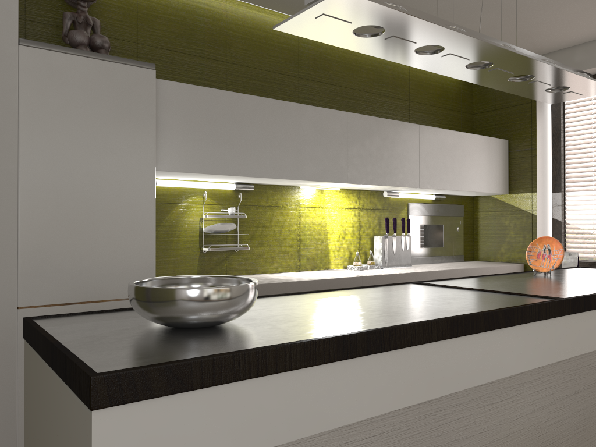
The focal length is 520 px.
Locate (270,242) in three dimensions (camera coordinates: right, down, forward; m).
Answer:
(-0.17, 0.12, 3.17)

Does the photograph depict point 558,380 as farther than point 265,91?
No

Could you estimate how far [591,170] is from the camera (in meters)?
3.80

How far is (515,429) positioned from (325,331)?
3.66 feet

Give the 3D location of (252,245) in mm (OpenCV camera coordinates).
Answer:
(-270, 134, 3092)

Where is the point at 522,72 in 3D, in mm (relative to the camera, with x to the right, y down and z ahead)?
(899, -604, 2063)

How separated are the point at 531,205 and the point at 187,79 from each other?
2726mm

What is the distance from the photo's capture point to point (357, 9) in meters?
1.46

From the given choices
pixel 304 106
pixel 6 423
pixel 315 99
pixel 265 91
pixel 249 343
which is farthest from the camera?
pixel 315 99

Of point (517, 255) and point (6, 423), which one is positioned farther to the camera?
point (517, 255)

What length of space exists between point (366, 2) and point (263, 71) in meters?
1.80

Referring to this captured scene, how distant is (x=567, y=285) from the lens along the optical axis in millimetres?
2098

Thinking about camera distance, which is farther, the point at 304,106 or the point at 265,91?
the point at 265,91

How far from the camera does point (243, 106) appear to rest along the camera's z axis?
2.68 metres

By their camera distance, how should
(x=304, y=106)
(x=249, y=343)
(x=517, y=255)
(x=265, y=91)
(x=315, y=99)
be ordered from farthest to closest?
(x=517, y=255)
(x=315, y=99)
(x=265, y=91)
(x=304, y=106)
(x=249, y=343)

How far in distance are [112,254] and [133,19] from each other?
1301mm

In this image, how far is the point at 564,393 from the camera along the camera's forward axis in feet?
6.78

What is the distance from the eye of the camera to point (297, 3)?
300 centimetres

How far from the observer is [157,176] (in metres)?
2.64

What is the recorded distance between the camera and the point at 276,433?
3.31 ft

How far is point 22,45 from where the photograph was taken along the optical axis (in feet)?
6.42

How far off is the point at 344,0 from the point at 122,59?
3.81 feet

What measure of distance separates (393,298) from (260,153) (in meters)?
1.31
